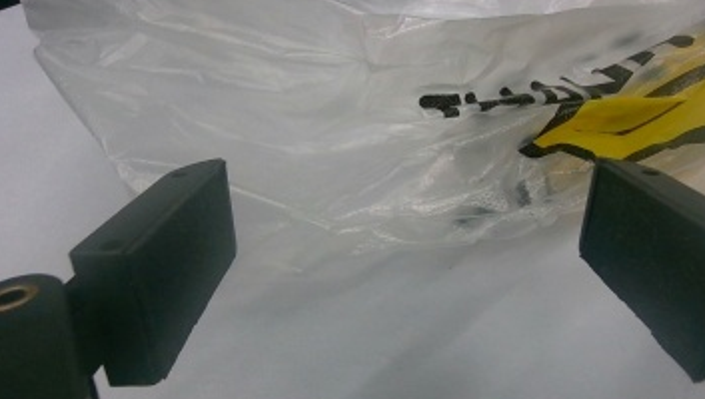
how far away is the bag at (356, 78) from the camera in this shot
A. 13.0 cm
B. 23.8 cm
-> A
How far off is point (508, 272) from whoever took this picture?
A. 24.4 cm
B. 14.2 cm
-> B
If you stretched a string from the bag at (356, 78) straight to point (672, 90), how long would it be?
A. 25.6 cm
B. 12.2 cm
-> B
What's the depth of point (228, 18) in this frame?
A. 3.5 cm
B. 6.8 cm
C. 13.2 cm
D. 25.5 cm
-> C
